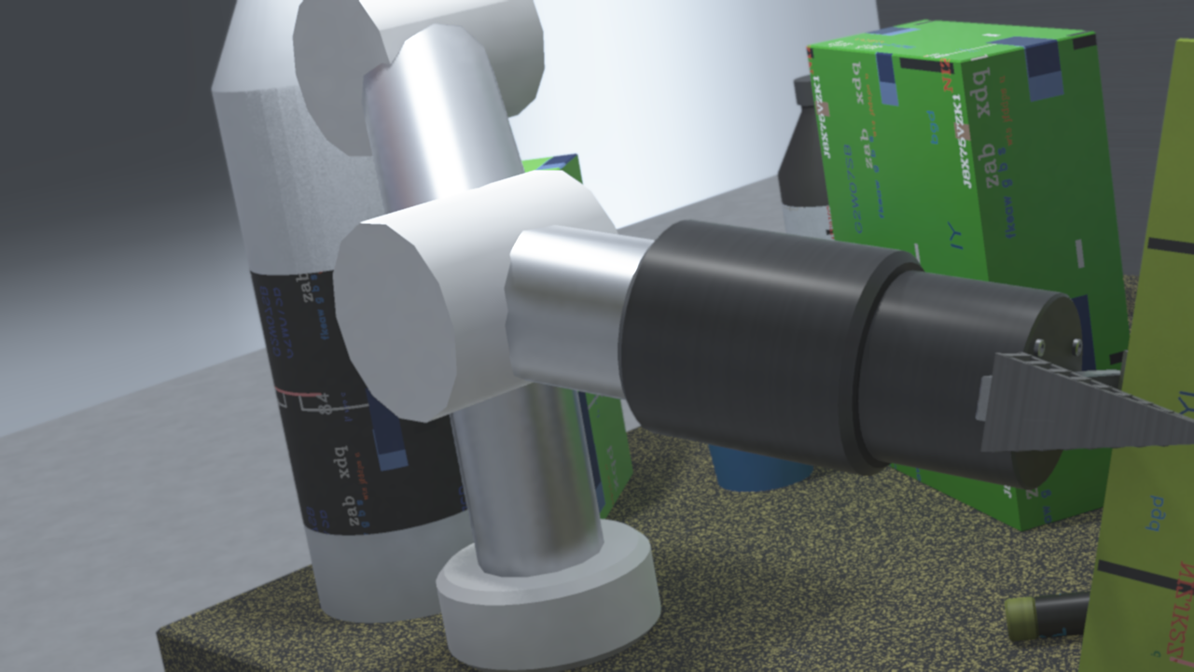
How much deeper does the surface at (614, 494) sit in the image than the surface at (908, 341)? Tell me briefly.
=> Something like 41.9 centimeters.
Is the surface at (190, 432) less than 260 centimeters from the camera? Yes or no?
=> No.
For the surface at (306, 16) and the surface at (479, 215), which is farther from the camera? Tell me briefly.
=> The surface at (306, 16) is deeper.
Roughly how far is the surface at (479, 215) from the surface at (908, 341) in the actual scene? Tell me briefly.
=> About 15.3 centimeters apart.
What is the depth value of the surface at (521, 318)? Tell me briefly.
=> I'd say 66.8 centimeters.
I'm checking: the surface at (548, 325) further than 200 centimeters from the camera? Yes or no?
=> No.
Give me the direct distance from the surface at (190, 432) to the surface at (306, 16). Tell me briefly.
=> I get 433.5 centimeters.
